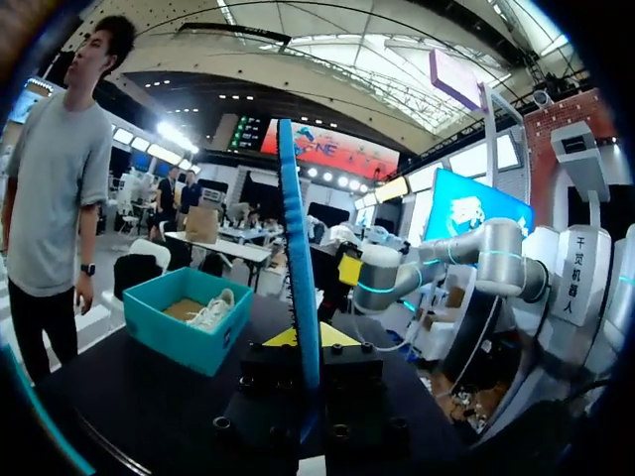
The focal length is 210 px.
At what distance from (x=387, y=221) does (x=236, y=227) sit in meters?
4.501

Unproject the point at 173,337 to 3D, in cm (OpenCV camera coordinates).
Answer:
(-34.1, 22.7, 38.1)

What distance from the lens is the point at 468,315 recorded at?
151.7 cm

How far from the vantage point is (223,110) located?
19.053 ft

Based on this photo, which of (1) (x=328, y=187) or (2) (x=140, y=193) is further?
(1) (x=328, y=187)

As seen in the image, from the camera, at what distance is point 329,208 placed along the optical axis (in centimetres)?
678.7

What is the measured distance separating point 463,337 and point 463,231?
1.109m

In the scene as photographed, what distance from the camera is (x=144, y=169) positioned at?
4611mm

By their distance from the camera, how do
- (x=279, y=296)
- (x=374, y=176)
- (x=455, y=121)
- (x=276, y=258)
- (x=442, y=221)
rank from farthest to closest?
1. (x=374, y=176)
2. (x=455, y=121)
3. (x=276, y=258)
4. (x=279, y=296)
5. (x=442, y=221)

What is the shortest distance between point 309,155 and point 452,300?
18.831 feet

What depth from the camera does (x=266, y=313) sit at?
867 mm

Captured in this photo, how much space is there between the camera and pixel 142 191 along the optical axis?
4.080m

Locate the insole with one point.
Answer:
(296, 269)

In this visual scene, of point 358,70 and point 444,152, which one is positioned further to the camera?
point 444,152

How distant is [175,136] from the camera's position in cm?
528.2

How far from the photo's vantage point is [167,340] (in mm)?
382

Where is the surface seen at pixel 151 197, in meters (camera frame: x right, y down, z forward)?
(-4.404, -1.218, 4.279)

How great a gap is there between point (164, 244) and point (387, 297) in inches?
62.87
